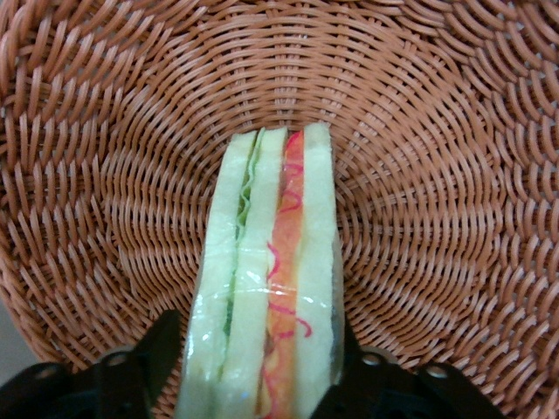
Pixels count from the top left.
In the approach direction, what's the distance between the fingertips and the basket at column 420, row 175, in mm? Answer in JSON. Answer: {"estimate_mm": 15}
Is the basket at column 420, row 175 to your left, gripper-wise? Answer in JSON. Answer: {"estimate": false}
